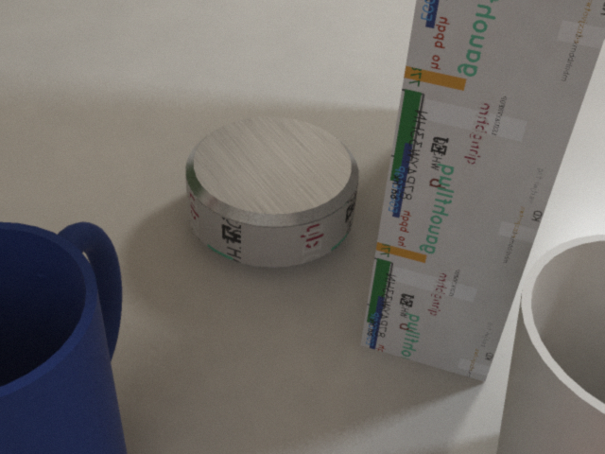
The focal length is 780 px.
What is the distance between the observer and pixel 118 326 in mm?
298

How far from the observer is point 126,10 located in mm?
559

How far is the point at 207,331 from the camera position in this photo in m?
0.347

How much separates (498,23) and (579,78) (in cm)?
3.0

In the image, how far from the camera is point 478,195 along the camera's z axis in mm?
273

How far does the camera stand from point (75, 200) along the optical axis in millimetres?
407

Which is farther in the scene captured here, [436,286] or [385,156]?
[385,156]

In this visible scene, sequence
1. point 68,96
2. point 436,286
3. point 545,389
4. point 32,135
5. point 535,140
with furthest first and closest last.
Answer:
point 68,96 > point 32,135 > point 436,286 > point 535,140 > point 545,389

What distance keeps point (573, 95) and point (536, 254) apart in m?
0.170

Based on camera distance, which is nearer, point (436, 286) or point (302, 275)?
point (436, 286)

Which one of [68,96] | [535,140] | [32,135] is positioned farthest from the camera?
[68,96]

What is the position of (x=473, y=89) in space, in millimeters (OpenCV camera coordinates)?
(54, -43, 248)

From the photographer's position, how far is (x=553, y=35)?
228 mm

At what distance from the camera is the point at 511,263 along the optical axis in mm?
288

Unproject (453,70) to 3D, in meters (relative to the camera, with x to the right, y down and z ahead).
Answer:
(0.047, -0.049, 0.246)

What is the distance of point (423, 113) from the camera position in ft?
0.851

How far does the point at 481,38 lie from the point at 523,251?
0.084m

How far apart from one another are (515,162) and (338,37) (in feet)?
1.022

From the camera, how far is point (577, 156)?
45.8cm

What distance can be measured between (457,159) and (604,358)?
0.098 metres

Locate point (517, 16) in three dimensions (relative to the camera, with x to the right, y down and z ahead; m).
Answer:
(0.063, -0.061, 0.228)

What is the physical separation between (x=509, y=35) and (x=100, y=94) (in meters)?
0.310

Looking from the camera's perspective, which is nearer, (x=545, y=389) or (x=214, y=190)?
(x=545, y=389)
